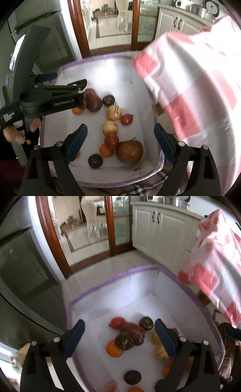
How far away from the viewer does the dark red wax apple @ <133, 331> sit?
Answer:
19.0 cm
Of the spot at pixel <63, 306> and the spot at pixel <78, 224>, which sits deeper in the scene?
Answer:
The spot at pixel <78, 224>
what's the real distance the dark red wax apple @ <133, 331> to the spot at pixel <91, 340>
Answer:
12.0 cm
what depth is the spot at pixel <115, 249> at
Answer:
129.8 cm
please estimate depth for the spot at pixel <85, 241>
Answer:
183.3 cm
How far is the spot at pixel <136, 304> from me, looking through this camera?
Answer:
28.7 cm
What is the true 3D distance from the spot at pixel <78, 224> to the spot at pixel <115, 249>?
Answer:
282.5 cm
